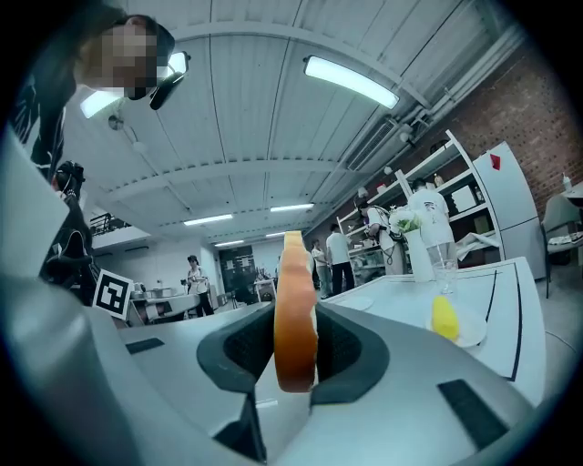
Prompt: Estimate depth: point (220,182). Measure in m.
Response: 2.588 metres

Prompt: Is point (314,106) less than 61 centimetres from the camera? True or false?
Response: false

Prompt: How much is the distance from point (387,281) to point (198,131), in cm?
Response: 264.1 centimetres

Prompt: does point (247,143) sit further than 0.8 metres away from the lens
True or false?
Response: true

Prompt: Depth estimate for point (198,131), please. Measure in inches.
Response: 55.5 inches

